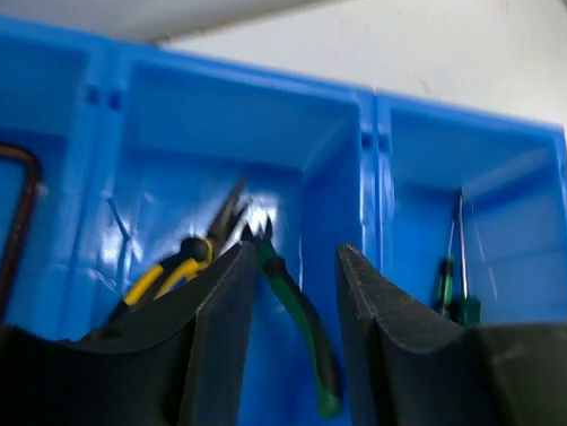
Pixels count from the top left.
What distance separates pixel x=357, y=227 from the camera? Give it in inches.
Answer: 9.8 inches
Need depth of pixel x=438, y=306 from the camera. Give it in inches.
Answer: 13.9 inches
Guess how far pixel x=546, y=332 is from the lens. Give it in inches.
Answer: 1.3 inches
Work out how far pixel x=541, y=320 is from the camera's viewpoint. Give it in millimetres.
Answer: 296 millimetres
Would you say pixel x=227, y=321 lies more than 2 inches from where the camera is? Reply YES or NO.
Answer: YES
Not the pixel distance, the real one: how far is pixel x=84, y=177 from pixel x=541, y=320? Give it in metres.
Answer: 0.300 metres
